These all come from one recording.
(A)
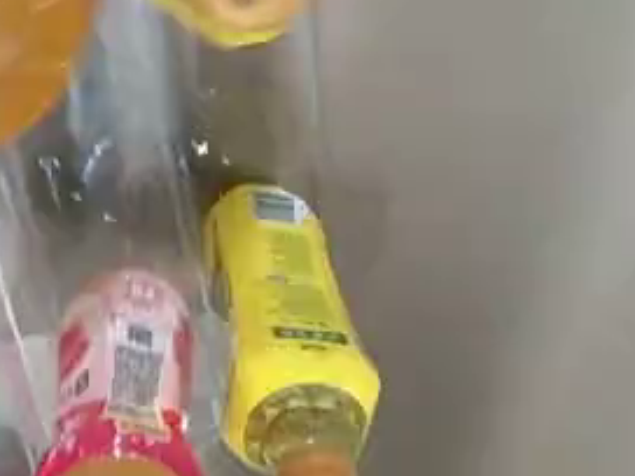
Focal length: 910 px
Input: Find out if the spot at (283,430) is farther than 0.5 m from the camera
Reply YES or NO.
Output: NO
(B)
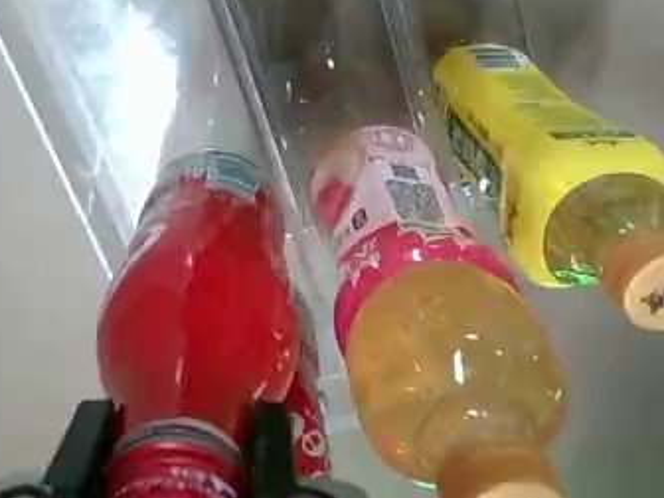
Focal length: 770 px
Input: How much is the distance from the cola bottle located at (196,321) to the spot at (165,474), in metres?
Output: 0.048
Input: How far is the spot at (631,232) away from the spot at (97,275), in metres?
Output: 0.333
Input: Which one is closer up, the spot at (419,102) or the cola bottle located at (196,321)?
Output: cola bottle located at (196,321)
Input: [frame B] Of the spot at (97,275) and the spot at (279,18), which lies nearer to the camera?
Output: spot at (279,18)
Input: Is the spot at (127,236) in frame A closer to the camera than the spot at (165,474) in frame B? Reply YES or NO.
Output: NO
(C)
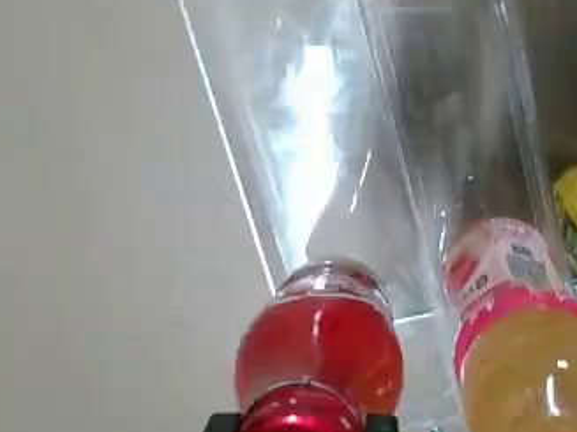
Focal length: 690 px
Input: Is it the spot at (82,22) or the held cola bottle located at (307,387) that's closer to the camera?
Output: held cola bottle located at (307,387)
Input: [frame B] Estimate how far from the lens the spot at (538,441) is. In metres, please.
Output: 0.225
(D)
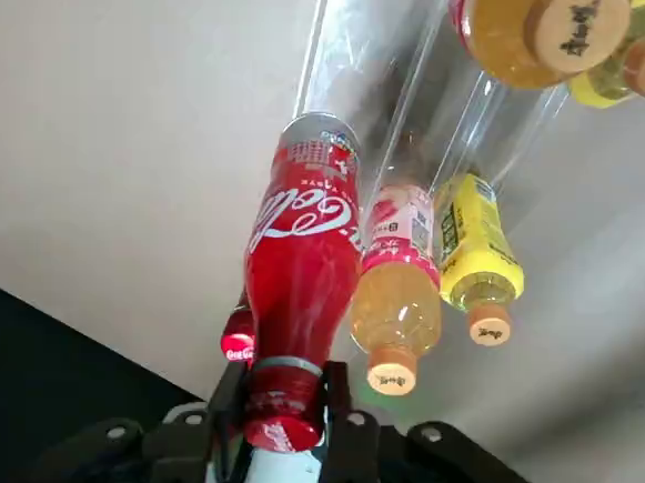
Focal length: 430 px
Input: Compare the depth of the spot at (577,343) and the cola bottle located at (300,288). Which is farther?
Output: spot at (577,343)
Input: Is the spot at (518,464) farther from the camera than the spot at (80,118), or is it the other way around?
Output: spot at (518,464)
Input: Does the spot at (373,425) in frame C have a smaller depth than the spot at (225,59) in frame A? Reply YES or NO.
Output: YES
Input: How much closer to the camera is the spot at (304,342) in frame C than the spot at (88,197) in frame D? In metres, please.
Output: 0.439
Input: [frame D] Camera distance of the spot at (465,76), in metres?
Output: 0.436
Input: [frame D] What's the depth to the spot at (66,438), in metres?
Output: 0.677
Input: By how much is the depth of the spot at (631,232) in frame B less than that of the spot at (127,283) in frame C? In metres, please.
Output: 0.267
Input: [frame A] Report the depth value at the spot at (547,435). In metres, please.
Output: 0.629
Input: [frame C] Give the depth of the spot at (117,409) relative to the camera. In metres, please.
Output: 0.584
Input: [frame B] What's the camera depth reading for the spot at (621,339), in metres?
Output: 0.558
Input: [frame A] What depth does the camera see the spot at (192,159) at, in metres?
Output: 0.500
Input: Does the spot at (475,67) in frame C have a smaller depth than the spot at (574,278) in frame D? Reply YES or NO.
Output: YES
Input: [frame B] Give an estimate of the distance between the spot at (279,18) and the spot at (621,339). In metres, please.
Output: 0.323
